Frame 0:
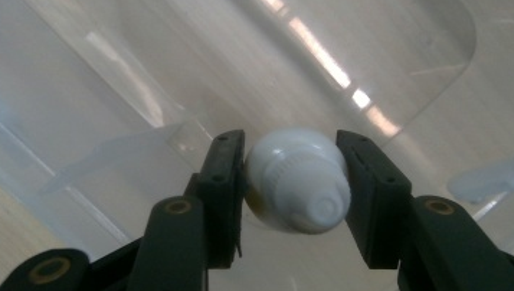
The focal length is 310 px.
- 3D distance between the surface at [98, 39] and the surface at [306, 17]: 11.9 cm
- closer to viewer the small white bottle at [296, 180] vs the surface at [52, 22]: the small white bottle at [296, 180]
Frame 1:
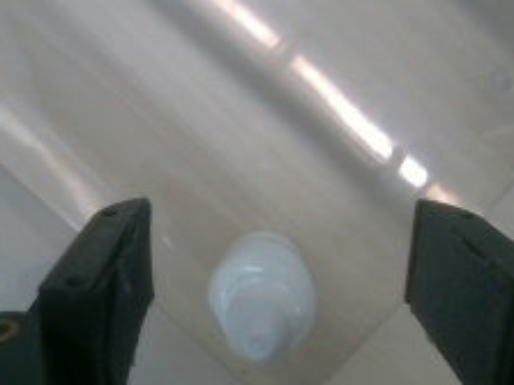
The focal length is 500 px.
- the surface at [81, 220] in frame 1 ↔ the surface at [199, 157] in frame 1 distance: 5.1 cm
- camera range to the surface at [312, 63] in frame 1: 18.8 cm
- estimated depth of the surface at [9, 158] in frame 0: 19.1 cm
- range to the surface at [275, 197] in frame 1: 19.0 cm
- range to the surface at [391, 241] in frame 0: 7.6 cm
